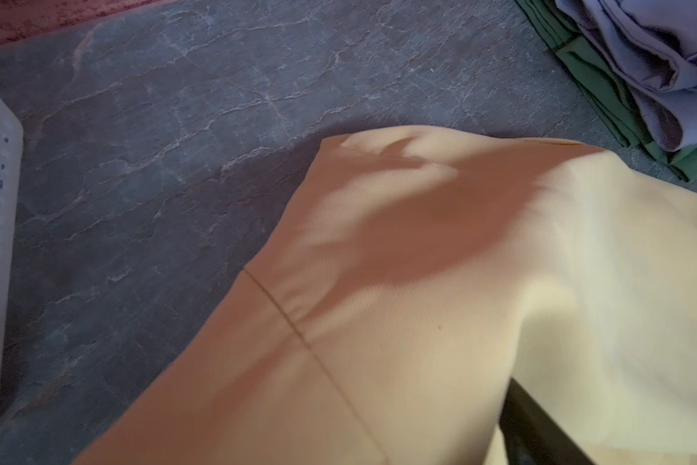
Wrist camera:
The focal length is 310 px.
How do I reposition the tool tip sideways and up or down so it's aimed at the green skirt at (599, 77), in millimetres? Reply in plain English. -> 183 millimeters to the right and 72 millimeters up in the gripper frame.
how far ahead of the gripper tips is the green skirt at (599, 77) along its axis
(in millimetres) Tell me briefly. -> Around 218 millimeters forward.
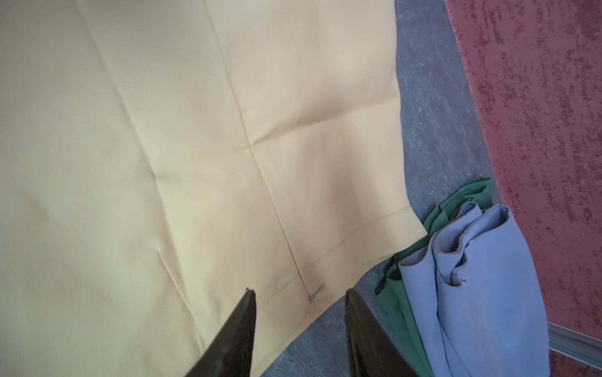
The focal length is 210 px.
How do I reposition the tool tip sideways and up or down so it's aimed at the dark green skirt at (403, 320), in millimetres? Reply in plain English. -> 124 millimeters to the right and 156 millimeters down in the gripper frame.
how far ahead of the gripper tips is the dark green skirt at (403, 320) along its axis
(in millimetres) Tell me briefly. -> Around 94 millimeters forward.
